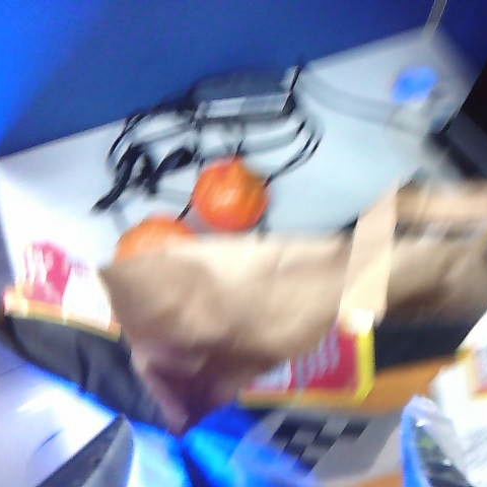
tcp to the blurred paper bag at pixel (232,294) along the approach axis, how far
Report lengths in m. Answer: 0.126 meters
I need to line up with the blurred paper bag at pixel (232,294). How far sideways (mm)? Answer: 33 millimeters left
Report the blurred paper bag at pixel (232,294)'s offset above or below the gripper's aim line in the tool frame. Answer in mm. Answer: 66 millimeters down
